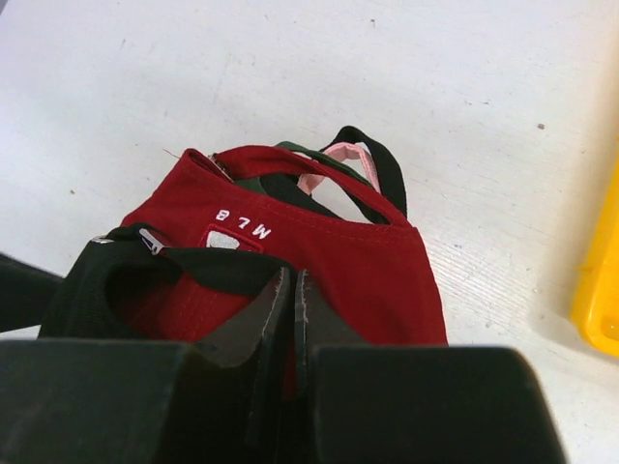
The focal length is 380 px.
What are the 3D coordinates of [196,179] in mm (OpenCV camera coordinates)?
(-52, -27, 175)

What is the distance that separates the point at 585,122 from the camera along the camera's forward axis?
351 mm

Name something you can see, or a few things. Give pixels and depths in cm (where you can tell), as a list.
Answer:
- pink strap [338,157]
- yellow tray [600,280]: 27.8 cm
- red hat [358,261]: 15.6 cm

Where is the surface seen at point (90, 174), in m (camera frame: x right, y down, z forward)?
(-0.271, -0.078, 0.464)

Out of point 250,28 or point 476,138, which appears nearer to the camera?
point 476,138

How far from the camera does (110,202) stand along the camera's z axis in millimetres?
453

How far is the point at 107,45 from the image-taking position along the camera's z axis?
484 mm

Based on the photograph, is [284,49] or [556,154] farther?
[284,49]

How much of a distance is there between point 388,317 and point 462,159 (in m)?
0.269

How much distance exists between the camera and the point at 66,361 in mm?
33

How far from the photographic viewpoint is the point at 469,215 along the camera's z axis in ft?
1.190

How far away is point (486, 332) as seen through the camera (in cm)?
34.7

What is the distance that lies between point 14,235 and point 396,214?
51.4 cm

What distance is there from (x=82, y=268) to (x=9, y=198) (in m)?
0.458

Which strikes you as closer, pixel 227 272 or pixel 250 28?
pixel 227 272

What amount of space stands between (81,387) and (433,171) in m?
0.380

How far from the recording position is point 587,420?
1.052 feet

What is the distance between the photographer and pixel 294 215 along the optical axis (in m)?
0.159
